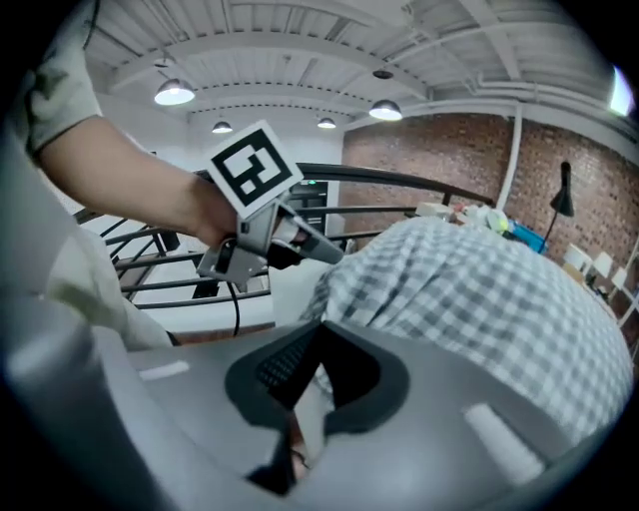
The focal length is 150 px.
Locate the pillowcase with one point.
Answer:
(479,299)

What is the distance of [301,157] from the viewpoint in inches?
205.59

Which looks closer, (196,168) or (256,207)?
(256,207)

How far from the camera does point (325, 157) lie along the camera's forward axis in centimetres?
557.4

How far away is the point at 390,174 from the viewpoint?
2.521ft

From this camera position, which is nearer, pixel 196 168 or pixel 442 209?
pixel 442 209

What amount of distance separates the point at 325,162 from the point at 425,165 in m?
4.14

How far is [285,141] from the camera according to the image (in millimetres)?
4703

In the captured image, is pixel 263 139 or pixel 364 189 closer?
pixel 263 139

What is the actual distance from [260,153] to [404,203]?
12.997 ft

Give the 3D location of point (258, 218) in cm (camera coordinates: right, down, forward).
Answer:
(-5.5, -2.7, 12.2)

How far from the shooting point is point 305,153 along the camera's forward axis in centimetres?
519.0

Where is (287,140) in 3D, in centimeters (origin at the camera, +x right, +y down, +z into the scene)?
(-128.3, -397.5, 470.6)

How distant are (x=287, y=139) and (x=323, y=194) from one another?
9.255ft

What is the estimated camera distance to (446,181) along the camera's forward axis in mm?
2218

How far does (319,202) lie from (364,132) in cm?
351.3

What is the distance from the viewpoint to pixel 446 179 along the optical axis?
2.21 meters

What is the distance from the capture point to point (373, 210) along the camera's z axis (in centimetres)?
89.0
